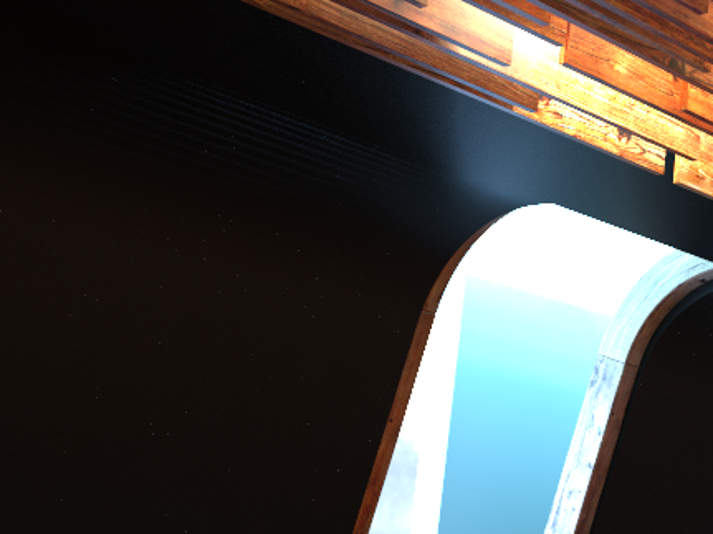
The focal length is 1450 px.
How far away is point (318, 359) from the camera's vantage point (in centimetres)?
560

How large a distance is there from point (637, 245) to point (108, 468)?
428cm

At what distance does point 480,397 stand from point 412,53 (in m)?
4.42

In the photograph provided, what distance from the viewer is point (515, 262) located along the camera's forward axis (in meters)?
8.06

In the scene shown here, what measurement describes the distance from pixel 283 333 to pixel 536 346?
2.97 m

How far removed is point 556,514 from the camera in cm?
690

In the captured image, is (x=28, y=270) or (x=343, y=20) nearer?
(x=343, y=20)

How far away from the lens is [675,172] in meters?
4.47

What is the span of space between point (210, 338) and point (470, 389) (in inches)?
109

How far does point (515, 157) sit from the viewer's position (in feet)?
16.0

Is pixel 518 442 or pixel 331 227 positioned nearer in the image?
pixel 331 227

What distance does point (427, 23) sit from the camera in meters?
3.36

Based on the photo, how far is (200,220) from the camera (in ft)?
16.8

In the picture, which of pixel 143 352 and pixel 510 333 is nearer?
pixel 143 352

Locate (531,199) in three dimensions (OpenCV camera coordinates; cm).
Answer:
(66, -26, 544)

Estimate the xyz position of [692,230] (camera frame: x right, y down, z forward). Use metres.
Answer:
(1.32, -0.14, 5.61)

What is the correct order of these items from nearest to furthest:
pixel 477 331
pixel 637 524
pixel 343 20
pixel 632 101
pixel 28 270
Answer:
pixel 343 20
pixel 632 101
pixel 28 270
pixel 637 524
pixel 477 331

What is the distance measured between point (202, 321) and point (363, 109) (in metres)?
1.11

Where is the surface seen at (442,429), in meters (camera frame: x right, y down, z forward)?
(0.46, 0.85, 7.69)

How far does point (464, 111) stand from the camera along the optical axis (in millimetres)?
4442

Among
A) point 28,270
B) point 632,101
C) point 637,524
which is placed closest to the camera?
point 632,101

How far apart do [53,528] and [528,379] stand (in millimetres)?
3617

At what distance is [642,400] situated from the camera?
6.87m
